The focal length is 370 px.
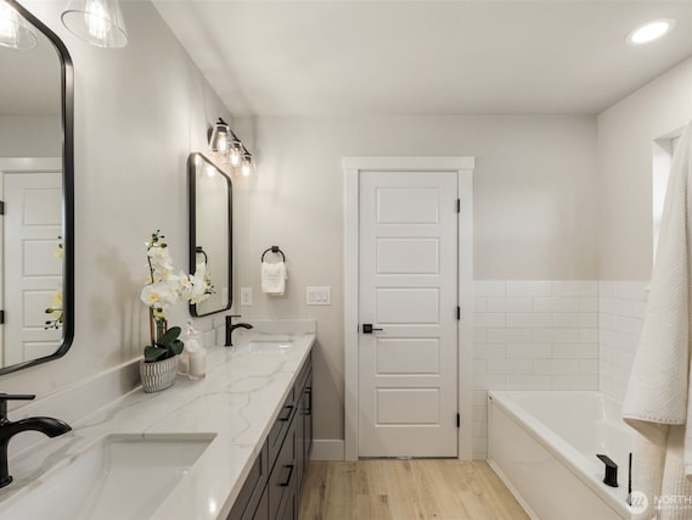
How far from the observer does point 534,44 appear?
1898 mm

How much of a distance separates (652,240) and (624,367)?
867 millimetres

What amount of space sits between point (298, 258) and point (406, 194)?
93cm

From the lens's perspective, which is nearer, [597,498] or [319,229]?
[597,498]

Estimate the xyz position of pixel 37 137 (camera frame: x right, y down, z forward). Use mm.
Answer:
(-826, -328, 997)

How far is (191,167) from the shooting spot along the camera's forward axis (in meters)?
1.97

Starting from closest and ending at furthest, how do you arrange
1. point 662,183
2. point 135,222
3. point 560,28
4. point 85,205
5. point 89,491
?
point 89,491 → point 85,205 → point 135,222 → point 560,28 → point 662,183

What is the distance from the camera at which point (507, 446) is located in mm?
2418

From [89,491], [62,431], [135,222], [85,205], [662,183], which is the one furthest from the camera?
[662,183]

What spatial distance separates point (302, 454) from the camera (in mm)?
2031

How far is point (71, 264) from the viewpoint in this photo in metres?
1.10

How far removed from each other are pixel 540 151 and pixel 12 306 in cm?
307

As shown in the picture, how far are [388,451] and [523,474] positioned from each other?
911 millimetres

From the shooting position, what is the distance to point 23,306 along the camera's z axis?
946 mm

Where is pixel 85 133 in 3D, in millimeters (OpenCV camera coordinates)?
(-838, -407, 1201)

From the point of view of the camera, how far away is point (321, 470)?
256 centimetres

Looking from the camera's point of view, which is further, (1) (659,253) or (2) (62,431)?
(1) (659,253)

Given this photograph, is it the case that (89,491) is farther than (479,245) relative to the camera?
No

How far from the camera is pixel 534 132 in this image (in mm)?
2764

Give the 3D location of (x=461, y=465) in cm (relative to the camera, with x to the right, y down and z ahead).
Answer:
(82, 146, 263)

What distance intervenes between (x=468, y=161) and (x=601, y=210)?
105 centimetres

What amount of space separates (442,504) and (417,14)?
2.61 metres

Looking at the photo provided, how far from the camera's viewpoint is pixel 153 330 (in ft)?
4.75
